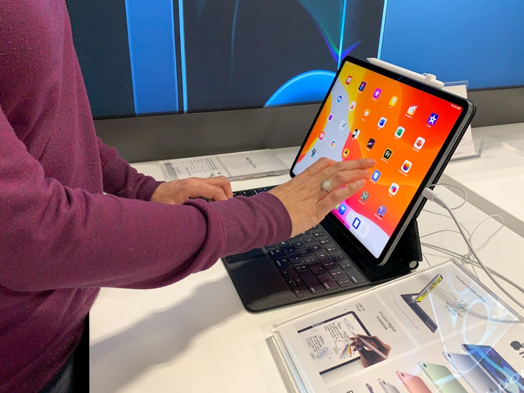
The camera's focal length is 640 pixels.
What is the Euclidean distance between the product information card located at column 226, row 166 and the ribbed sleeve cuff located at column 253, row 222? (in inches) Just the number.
17.0
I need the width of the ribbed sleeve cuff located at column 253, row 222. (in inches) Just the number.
2.9
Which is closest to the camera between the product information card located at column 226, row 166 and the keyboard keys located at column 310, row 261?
keyboard keys
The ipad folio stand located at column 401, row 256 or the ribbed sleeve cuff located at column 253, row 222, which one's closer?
ribbed sleeve cuff
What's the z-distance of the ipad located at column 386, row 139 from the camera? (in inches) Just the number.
31.5
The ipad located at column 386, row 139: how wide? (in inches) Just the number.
9.4
